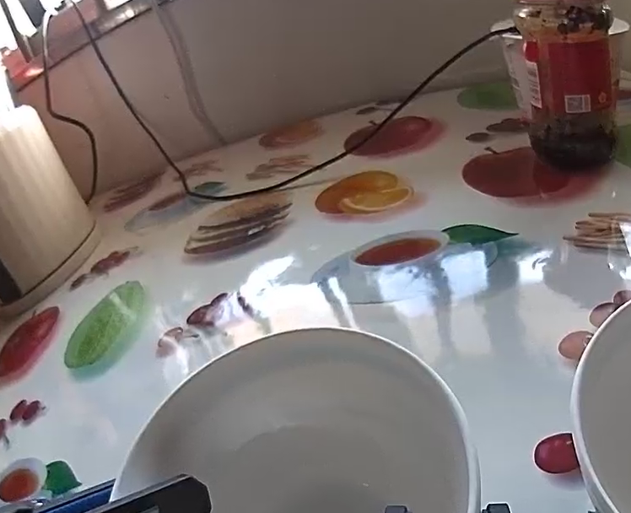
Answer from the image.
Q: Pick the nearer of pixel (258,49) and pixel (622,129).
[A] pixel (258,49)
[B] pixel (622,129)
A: B
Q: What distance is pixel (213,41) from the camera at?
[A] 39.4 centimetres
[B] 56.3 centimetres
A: B
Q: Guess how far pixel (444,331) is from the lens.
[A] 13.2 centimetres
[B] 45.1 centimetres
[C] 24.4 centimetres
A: C
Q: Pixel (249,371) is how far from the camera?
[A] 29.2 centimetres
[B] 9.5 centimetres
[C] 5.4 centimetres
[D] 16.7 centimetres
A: D
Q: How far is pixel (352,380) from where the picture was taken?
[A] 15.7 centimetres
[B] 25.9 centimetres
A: A
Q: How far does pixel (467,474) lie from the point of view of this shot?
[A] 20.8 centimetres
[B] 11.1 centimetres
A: B
